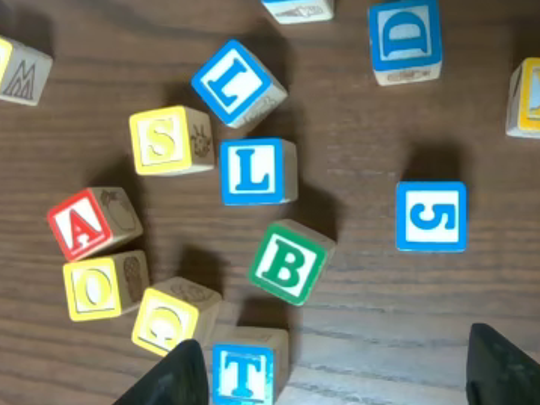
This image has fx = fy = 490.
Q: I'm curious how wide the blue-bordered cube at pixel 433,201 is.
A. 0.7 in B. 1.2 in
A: B
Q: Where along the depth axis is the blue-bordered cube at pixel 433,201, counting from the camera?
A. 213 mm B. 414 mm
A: A
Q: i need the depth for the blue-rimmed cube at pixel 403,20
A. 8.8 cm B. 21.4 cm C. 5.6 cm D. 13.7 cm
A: B
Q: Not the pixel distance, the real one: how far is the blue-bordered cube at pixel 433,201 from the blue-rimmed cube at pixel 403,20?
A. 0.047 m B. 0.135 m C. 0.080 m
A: C
